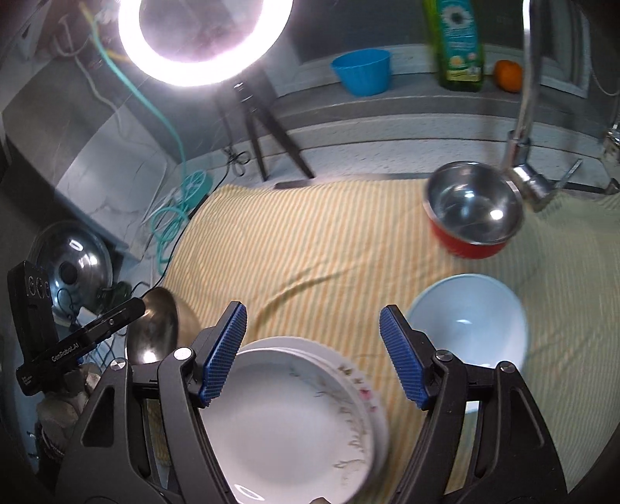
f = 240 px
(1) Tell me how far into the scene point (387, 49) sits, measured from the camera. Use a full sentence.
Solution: From where the picture was taken, point (387, 49) is about 33.9 cm away.
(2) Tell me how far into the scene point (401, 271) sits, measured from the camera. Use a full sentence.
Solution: From where the picture was taken, point (401, 271) is about 24.1 cm away.
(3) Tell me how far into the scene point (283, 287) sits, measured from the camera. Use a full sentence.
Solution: From where the picture was taken, point (283, 287) is about 28.2 cm away.
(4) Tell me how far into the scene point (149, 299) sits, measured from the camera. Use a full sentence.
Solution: From where the picture was taken, point (149, 299) is about 28.1 cm away.
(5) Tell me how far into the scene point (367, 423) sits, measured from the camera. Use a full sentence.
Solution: From where the picture was taken, point (367, 423) is about 14.5 cm away.
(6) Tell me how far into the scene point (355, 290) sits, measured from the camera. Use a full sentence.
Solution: From where the picture was taken, point (355, 290) is about 25.0 cm away.
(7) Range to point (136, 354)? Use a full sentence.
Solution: The camera is separated from point (136, 354) by 25.0 cm.
